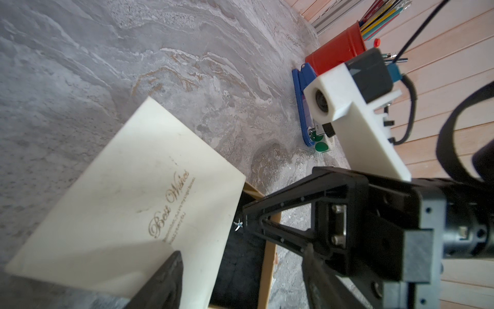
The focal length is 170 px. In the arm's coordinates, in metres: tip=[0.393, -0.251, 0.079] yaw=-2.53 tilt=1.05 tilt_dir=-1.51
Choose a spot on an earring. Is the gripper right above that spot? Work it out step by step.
Earring: at (238, 224)
Spot straight below the gripper: (213, 251)
Error right in the image ≈ 0.032 m
Error up in the image ≈ 0.016 m
Image right, in the arm's axes = (cos(yaw), sin(yaw)) = (cos(-2.53), sin(-2.53)) = (-0.819, -0.574)
Image up, in the arm's axes = (-sin(yaw), cos(yaw)) = (0.574, -0.819)
Move = error right · image right + error up · image up = 0.032 · (-0.819, -0.574) + 0.016 · (0.574, -0.819) = (-0.017, -0.031) m
Target = tip + move = (0.393, -0.251) + (-0.017, -0.031) = (0.376, -0.282) m
Distance to move = √((-0.017)² + (-0.031)²) = 0.035 m
Lined up (within 0.02 m)? 0.035 ≥ 0.02, so no
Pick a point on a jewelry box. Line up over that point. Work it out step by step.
Jewelry box: at (128, 192)
Spot straight below the gripper: (213, 251)
Error right in the image ≈ -0.055 m
Error up in the image ≈ 0.029 m
Image right, in the arm's axes = (cos(yaw), sin(yaw)) = (cos(-2.53), sin(-2.53)) = (-0.819, -0.574)
Image up, in the arm's axes = (-sin(yaw), cos(yaw)) = (0.574, -0.819)
Move = error right · image right + error up · image up = -0.055 · (-0.819, -0.574) + 0.029 · (0.574, -0.819) = (0.062, 0.008) m
Target = tip + move = (0.393, -0.251) + (0.062, 0.008) = (0.455, -0.243) m
Distance to move = √(0.062² + 0.008²) = 0.063 m
Lined up already (within 0.02 m)? 0.063 ≥ 0.02, so no
